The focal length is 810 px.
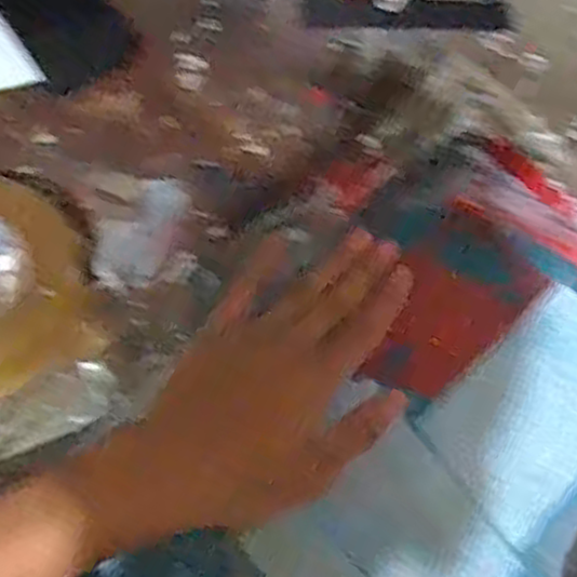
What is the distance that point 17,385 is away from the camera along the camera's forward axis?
502 mm

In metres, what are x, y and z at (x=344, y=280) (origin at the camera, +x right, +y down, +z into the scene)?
(0.030, -0.004, 0.435)

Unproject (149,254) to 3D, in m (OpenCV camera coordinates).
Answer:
(-0.096, -0.024, 0.560)

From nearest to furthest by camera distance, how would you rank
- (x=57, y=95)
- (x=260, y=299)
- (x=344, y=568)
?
(x=260, y=299) → (x=344, y=568) → (x=57, y=95)

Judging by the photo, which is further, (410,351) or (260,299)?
(410,351)

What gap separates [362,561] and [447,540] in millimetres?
53

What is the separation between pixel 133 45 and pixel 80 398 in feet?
0.988

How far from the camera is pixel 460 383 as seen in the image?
0.525 metres

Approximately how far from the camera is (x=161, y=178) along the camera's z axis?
58.1 cm

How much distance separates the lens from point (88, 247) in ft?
1.798

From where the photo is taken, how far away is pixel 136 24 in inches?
25.05

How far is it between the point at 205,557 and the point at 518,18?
1.621ft

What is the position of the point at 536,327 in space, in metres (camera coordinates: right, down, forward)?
(0.165, 0.026, 0.544)

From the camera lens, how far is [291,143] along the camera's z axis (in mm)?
603

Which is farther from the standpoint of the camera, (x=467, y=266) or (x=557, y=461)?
(x=467, y=266)

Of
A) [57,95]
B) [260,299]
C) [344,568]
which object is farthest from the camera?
[57,95]

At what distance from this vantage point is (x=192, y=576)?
453mm

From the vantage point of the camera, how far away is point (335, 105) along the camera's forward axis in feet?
2.044

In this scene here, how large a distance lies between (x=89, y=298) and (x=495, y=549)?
0.298m

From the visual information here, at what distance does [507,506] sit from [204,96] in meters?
0.360

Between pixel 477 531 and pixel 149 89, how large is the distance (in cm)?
38.7

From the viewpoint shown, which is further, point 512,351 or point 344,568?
point 512,351

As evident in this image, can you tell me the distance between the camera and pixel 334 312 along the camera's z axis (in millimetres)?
426
